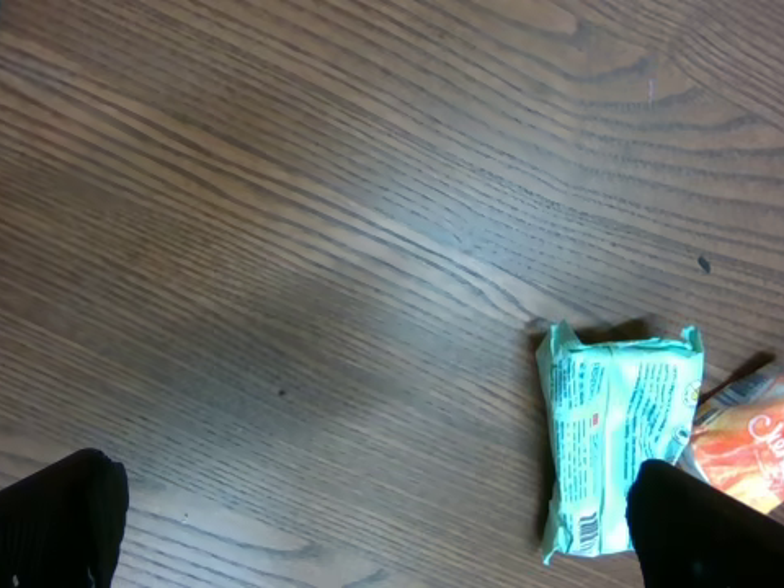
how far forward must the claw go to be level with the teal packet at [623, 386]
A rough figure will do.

13 cm

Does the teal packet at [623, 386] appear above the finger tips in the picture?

yes

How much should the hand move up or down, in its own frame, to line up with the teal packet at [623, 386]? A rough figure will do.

7 cm down

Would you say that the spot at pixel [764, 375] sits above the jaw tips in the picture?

yes

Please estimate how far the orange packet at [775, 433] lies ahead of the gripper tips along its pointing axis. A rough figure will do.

12 cm

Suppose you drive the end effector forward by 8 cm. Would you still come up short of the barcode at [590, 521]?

yes

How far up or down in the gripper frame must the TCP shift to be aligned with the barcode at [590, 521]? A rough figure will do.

13 cm down

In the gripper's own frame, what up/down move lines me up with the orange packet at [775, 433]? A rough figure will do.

10 cm down

